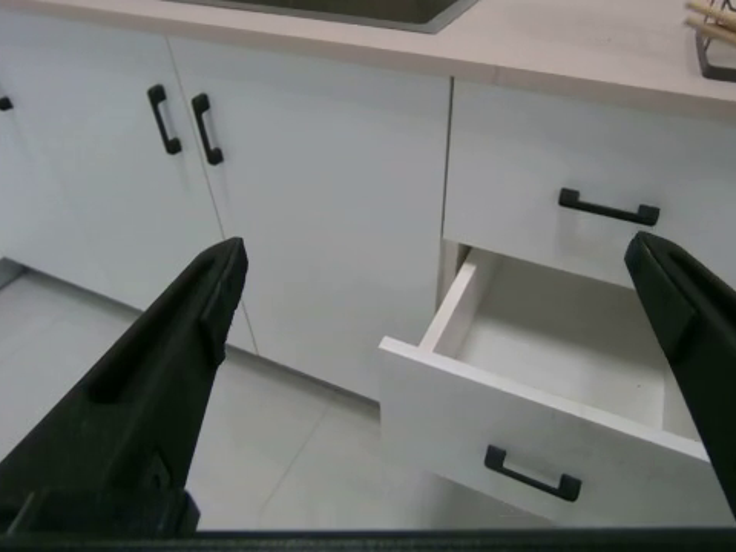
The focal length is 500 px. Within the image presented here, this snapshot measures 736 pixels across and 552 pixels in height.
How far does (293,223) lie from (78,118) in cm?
39.6

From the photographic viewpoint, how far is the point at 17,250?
1230 millimetres

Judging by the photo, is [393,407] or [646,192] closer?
[646,192]

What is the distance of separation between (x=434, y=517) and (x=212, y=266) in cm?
87.9

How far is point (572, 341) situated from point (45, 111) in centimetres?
91.8

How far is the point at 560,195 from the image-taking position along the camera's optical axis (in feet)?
1.702

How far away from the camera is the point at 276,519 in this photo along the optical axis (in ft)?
2.932

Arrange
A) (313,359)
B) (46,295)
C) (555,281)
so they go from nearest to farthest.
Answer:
(555,281)
(313,359)
(46,295)

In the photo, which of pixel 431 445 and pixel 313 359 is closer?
pixel 431 445

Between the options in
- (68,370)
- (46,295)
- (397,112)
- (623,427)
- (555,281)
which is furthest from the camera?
(46,295)

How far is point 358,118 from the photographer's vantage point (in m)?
0.593

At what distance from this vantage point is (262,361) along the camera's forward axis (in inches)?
44.61

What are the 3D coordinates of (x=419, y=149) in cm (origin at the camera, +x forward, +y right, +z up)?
(58.2, 6.1, 14.6)

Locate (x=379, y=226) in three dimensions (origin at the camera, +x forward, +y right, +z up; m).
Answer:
(0.679, 0.018, 0.066)

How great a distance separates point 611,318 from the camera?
751 mm

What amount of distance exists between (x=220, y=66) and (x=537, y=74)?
393mm

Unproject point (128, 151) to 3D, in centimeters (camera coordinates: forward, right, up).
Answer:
(82.6, -37.7, 19.7)

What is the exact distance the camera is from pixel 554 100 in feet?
1.569

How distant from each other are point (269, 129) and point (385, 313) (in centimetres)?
31.7

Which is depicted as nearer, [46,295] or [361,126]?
[361,126]

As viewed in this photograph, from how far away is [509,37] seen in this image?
1.784ft

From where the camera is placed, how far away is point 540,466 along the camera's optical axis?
1.677 ft

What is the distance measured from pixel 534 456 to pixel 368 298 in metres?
0.356
